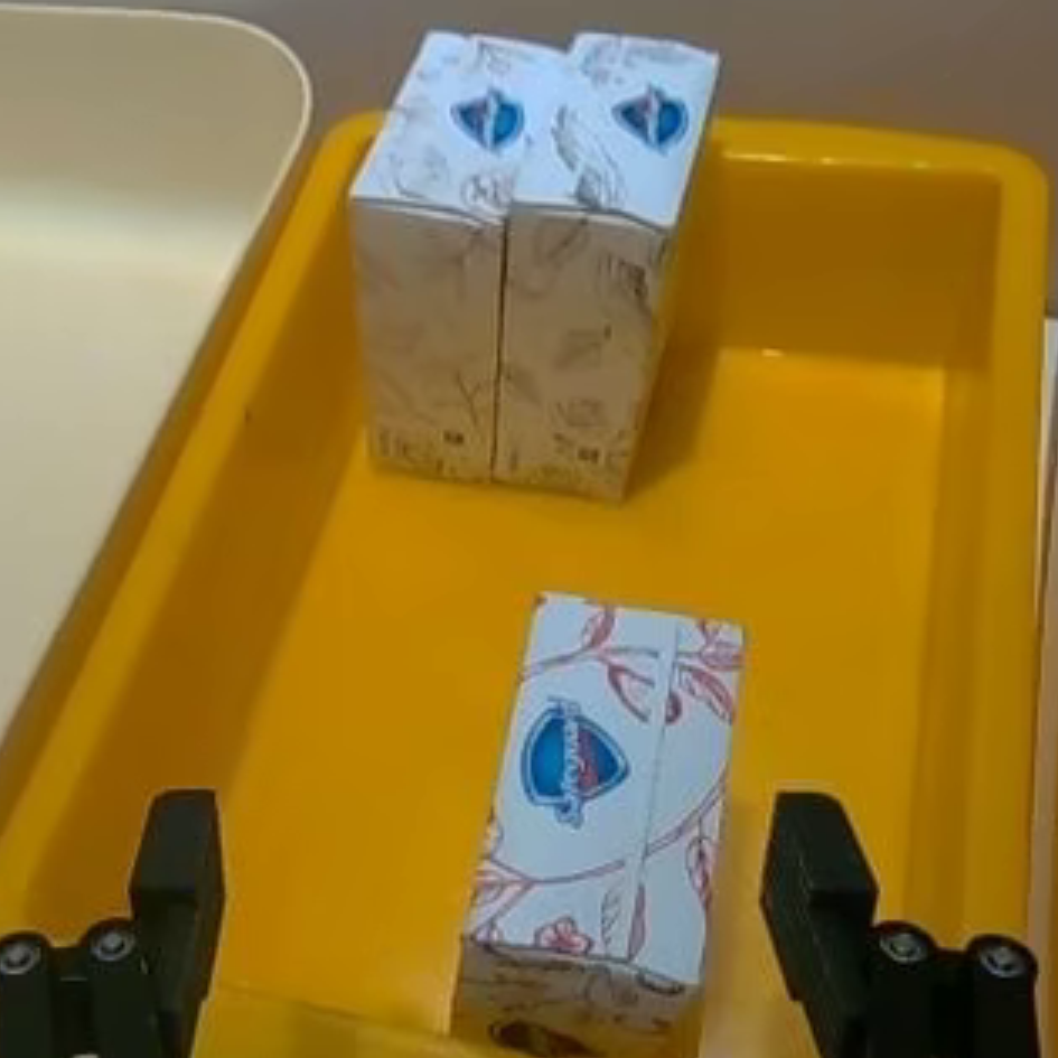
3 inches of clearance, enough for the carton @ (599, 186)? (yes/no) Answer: yes
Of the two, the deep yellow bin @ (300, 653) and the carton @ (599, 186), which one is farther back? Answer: deep yellow bin
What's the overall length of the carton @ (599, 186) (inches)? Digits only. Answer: 4.4
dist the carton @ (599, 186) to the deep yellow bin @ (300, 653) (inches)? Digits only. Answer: 5.5
